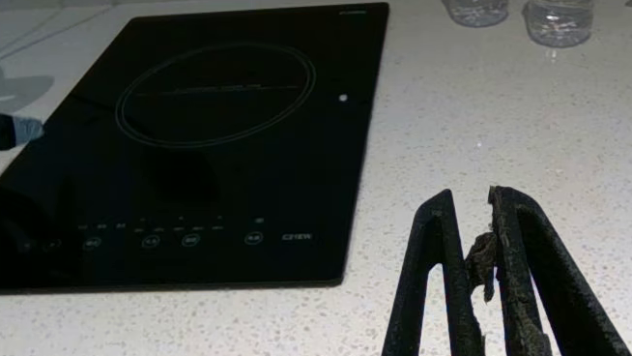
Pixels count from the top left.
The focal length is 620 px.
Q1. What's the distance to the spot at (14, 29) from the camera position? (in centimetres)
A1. Approximately 82.5 centimetres

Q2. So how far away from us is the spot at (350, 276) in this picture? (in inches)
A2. Approximately 16.2 inches

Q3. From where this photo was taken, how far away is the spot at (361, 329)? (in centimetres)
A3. Approximately 37.7 centimetres

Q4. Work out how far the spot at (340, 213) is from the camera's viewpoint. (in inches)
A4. Approximately 18.0 inches

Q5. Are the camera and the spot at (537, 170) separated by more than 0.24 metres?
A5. Yes

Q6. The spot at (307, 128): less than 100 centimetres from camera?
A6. Yes

